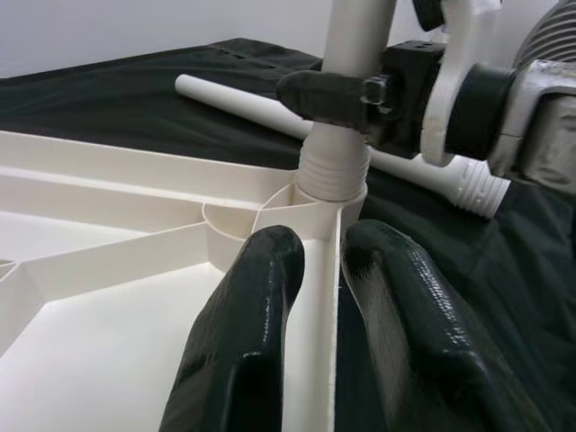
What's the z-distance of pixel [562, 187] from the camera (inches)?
6.2 in
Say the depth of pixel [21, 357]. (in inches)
6.7 in
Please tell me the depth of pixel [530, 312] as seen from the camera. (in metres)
0.242 m
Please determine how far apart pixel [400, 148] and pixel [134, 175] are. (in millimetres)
175 mm
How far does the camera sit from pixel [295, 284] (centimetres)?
9.0 cm
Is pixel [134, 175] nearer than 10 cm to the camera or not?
No
